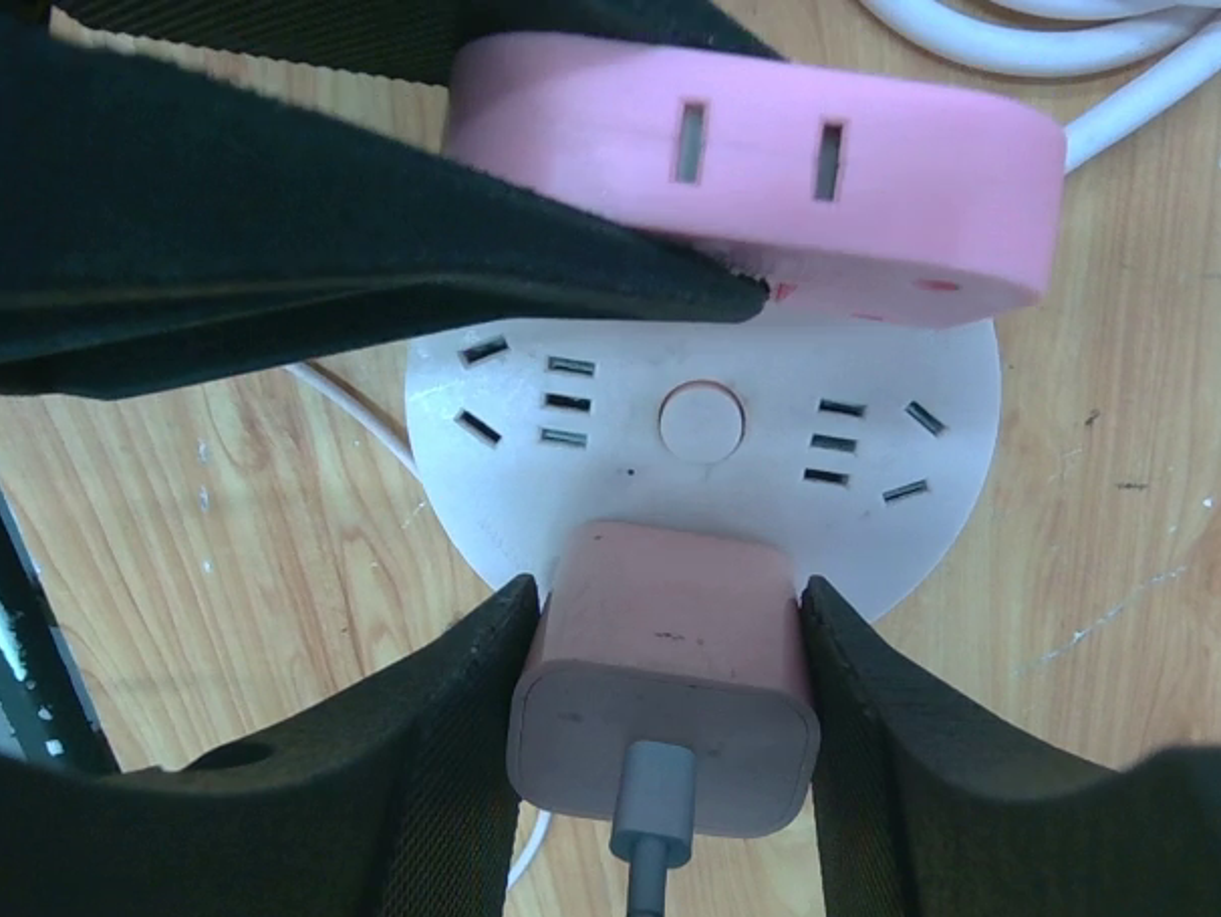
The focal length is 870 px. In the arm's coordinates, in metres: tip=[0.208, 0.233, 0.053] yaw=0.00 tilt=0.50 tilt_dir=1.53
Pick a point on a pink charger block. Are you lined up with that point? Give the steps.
Pink charger block: pixel (865, 186)
Going straight down, the gripper lands at: (671, 593)
Gap right in the image ≈ 0.019 m
Gap up in the image ≈ 0.068 m
Image right, in the arm's axes = (cos(yaw), sin(yaw)) = (cos(0.00), sin(0.00)) = (1.000, 0.000)
Image up, in the arm's axes = (-sin(yaw), cos(yaw)) = (0.000, 1.000)
Move = gap right × image right + gap up × image up = 0.019 × (1.000, 0.000) + 0.068 × (0.000, 1.000) = (0.019, 0.068) m
Goal = tip + move = (0.208, 0.233) + (0.019, 0.068) = (0.227, 0.301) m
Length of the move = √(0.019² + 0.068²) = 0.071 m
Lined up (within 0.02 m)? 0.071 ≥ 0.02, so no
